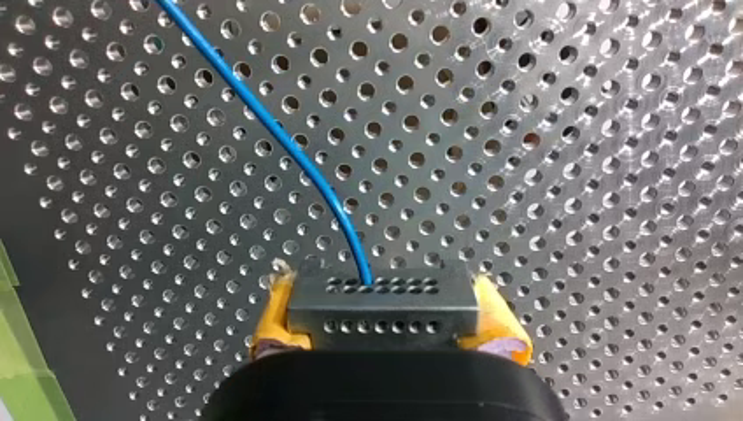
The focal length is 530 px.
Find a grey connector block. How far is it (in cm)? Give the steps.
Location: (414, 311)
Edges: (290, 306), (477, 306)
Span in the image = 477 - 290 = 187 px
True span ~ 4.3 cm
Depth = focal length * true span / span in the image = 530 * 4.3 / 187 = 12.2 cm
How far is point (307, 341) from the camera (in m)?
0.12
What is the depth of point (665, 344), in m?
0.33
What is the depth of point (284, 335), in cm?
12.2
